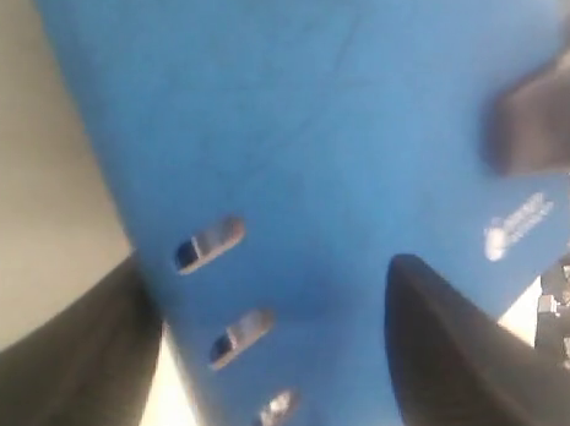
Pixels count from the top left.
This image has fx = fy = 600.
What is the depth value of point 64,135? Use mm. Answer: 221 mm
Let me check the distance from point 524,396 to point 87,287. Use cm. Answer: 17.3 cm
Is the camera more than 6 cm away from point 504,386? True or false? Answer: True
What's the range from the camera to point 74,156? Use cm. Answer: 22.3 cm
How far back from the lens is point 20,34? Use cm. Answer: 21.4 cm
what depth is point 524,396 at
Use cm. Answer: 7.2 cm
